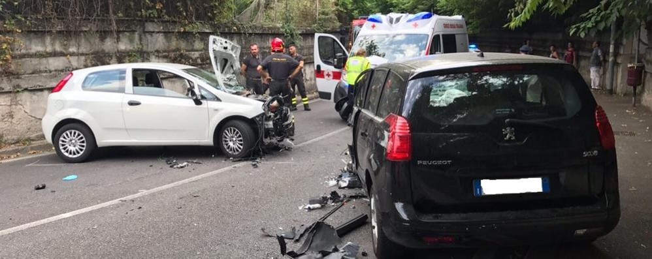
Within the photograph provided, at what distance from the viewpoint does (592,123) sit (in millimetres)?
3705

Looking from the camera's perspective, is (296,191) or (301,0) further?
(301,0)

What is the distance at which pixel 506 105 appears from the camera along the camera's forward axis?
3.73 metres

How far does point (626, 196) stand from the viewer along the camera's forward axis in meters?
5.87

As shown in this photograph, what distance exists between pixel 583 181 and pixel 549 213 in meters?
0.34

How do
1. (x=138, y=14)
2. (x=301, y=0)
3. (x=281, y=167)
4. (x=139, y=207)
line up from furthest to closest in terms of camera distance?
(x=301, y=0), (x=138, y=14), (x=281, y=167), (x=139, y=207)

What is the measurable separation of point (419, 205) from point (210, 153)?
5.79 metres

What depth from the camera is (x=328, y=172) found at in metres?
7.35

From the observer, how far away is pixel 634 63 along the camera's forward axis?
13281 millimetres

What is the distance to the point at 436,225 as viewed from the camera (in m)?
3.55

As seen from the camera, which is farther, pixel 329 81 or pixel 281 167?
pixel 329 81

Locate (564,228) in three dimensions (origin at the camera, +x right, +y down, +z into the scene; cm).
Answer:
(162, 68, 354)

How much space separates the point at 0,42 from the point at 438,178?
29.7 ft

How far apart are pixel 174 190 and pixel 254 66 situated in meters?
7.24

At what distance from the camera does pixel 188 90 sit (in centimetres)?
837

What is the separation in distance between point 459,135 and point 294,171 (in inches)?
163

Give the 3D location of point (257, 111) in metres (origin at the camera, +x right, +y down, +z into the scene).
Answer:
(-1.07, -0.28, 8.18)

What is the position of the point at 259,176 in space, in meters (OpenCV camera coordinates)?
(-0.92, 0.66, 7.26)

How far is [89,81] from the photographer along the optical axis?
8.41 m

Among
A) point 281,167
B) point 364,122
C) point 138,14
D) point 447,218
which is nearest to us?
point 447,218

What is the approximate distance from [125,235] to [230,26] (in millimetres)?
10605

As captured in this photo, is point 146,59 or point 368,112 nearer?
point 368,112

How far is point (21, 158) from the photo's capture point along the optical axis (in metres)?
9.08
